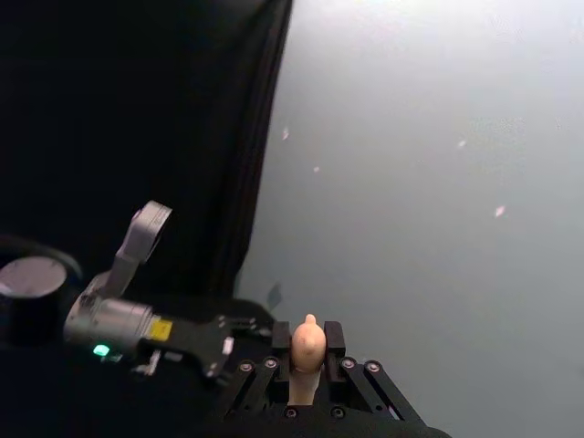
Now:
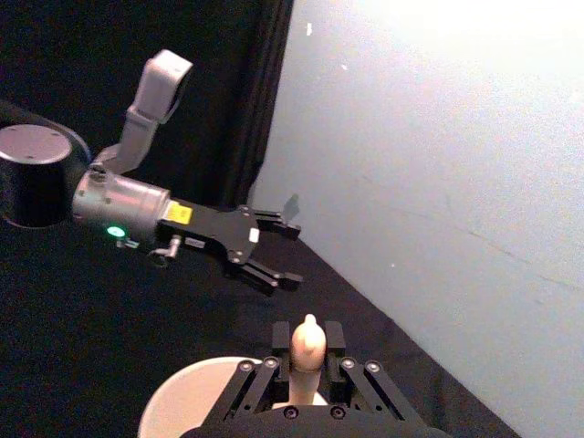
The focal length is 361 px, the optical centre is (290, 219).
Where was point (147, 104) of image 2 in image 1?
[132, 249]
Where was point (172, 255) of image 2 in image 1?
[152, 372]
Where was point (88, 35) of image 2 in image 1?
[88, 148]
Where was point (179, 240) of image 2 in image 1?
[159, 355]
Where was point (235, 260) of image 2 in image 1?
[209, 373]
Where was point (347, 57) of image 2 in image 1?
[317, 161]
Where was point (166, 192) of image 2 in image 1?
[149, 308]
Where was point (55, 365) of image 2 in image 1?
out of view
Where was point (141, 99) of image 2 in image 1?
[127, 245]
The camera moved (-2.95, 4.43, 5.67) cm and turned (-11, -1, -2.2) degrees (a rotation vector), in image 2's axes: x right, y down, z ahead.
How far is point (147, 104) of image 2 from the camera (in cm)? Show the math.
Match in image 1: (132, 249)
Lens distortion: small
Without the rotation = (132, 249) rotated by (11, 1, 2.2) degrees = (139, 174)
Parallax in y = 174 - 104 = 70 px
Pixels from centre = 174 - 219 = -45 px
Depth = (focal length * move down - pixels from centre * move ahead) / parallax = (361 * 4.43 - (-45) * 5.67) / 70 = (1599.23 - (-255.15)) / 70 = 1854.38 / 70 = 26.5 cm
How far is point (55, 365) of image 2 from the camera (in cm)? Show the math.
Match in image 1: out of view, so can't triangulate
Depth by eye ~ 32.4 cm
